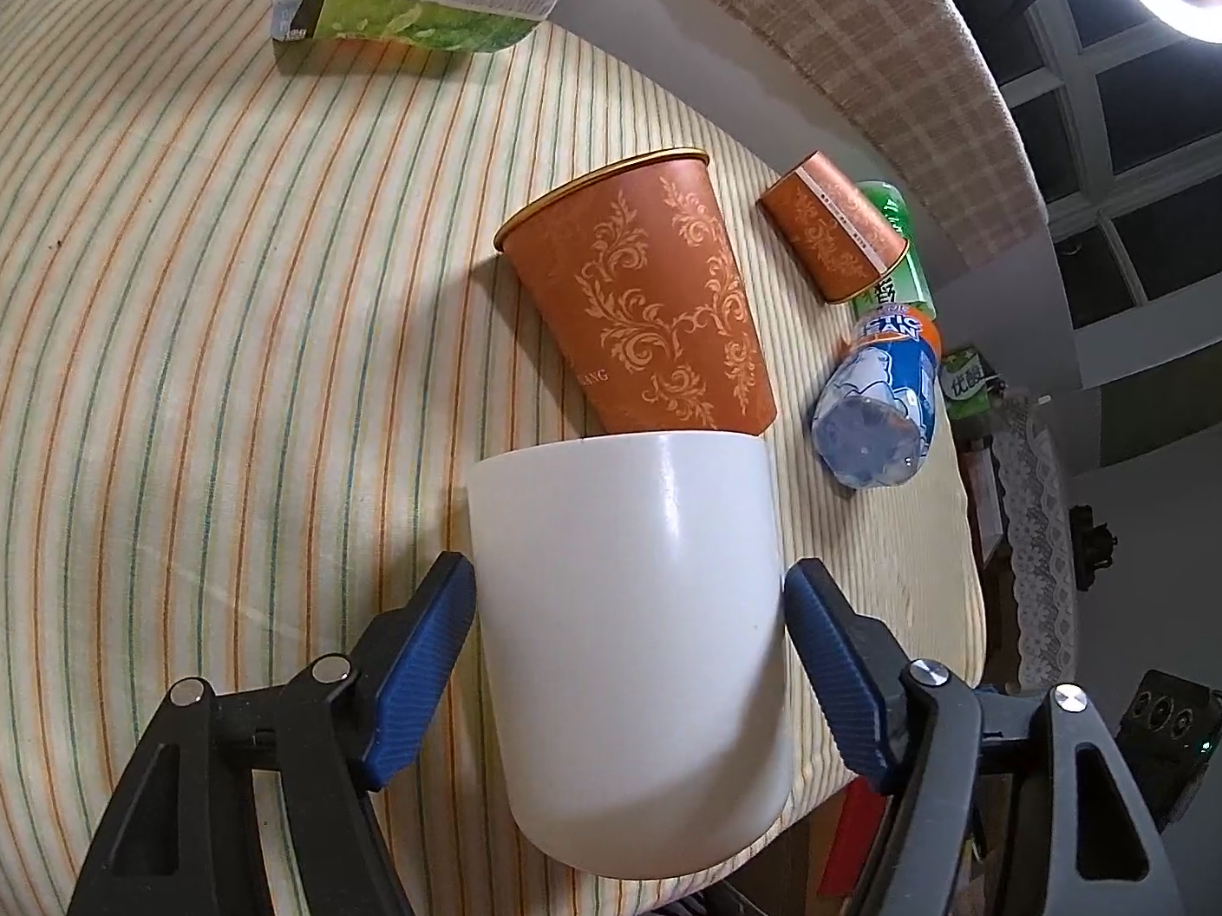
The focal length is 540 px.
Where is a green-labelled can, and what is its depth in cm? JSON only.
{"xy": [905, 283], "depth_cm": 34.2}
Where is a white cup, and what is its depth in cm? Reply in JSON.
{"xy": [625, 557], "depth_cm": 9.2}
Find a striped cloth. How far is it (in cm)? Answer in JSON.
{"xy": [235, 333], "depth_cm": 10.9}
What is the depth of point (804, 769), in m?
0.206
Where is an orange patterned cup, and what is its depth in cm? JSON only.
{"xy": [625, 259], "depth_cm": 13.3}
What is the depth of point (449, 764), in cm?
11.5
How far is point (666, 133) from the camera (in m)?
0.271
